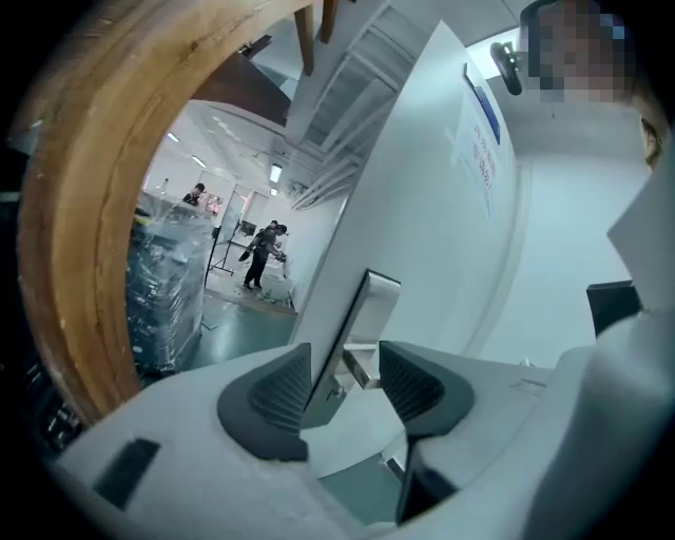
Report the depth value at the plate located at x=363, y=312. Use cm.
around 20.1 cm
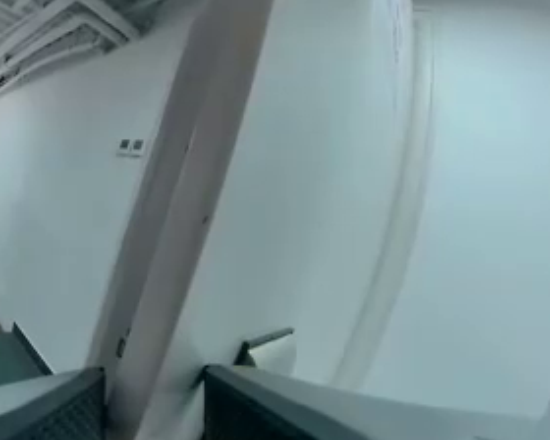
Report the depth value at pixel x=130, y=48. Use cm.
around 150.4 cm
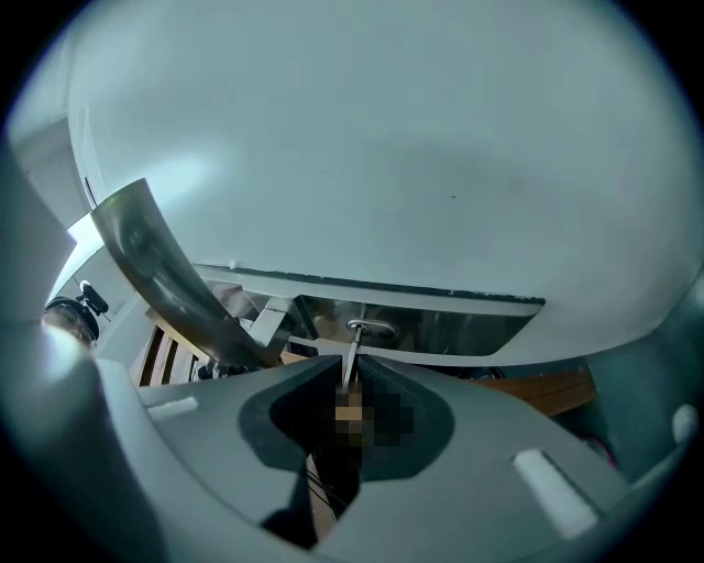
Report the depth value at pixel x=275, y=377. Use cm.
around 6.6 cm
